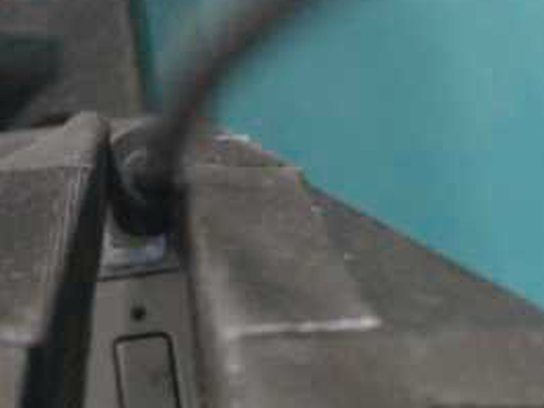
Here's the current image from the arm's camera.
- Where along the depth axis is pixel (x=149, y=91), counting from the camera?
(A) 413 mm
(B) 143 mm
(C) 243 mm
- C
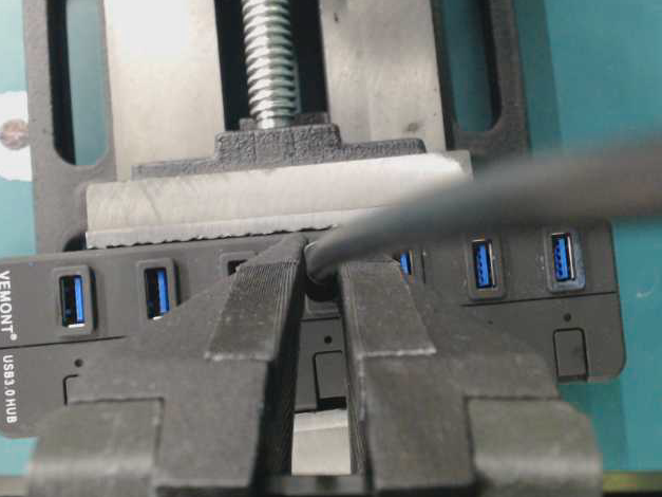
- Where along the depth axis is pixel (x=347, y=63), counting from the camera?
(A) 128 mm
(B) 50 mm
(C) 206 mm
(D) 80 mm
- C
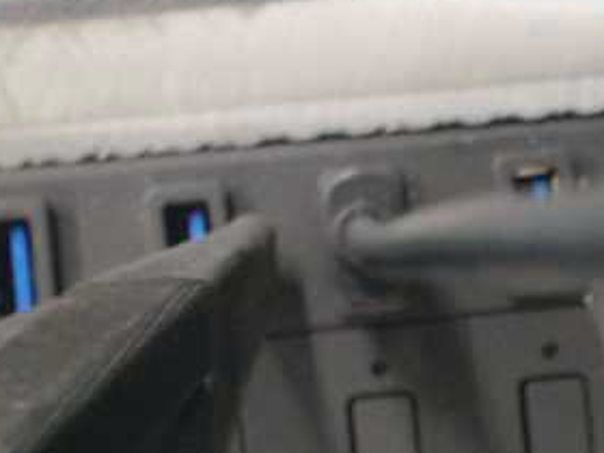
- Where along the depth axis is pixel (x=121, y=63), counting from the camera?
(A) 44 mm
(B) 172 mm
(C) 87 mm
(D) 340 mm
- B
